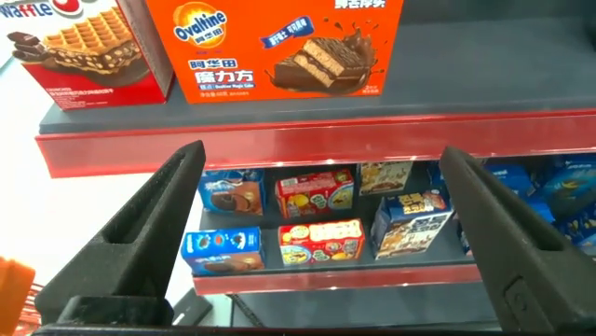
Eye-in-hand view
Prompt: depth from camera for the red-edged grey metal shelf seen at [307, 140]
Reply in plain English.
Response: The red-edged grey metal shelf seen at [307, 140] has a depth from the camera of 26.8 centimetres.

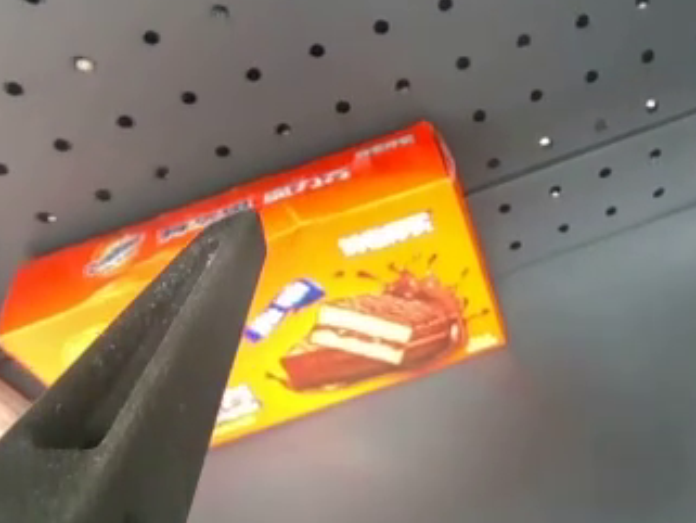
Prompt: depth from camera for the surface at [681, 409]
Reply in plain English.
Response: The surface at [681, 409] has a depth from the camera of 26.8 centimetres.

